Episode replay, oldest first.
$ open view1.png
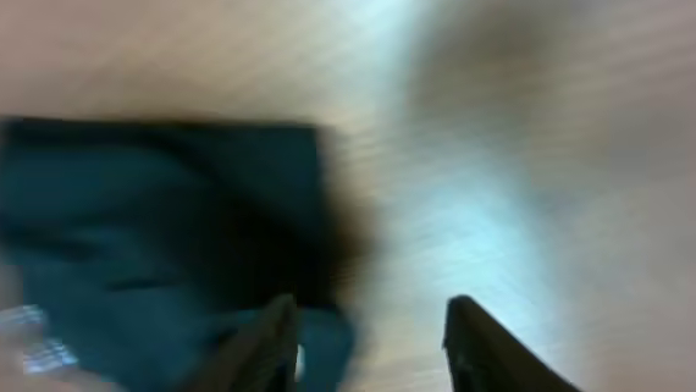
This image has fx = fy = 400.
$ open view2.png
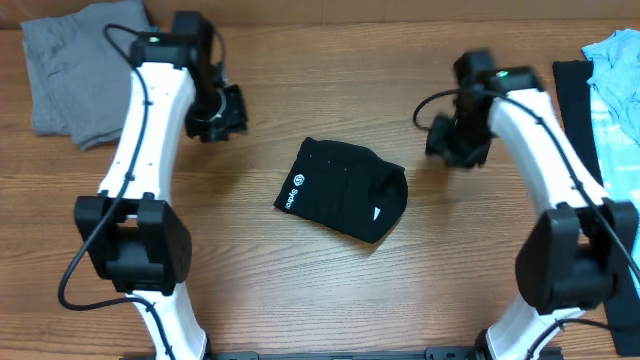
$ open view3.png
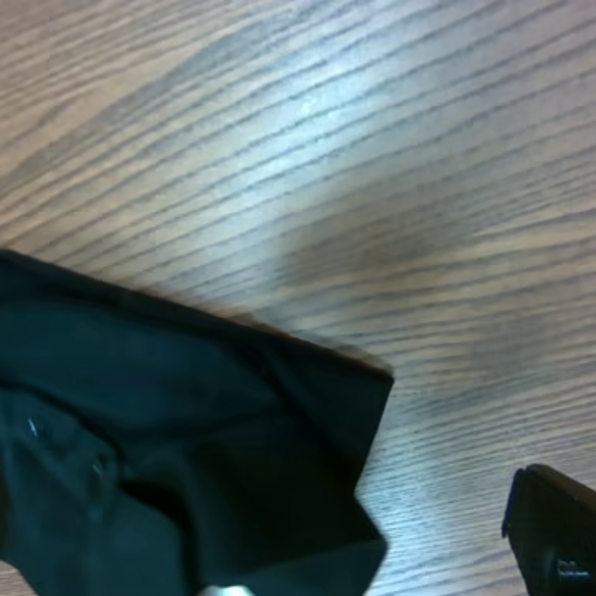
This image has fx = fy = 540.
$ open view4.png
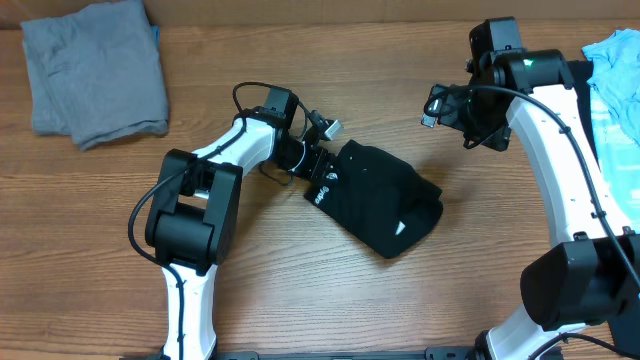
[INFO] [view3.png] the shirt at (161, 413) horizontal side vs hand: left
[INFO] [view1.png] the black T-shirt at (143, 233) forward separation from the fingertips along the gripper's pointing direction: 10.4 cm
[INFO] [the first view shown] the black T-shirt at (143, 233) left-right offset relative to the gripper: left: 12.2 cm
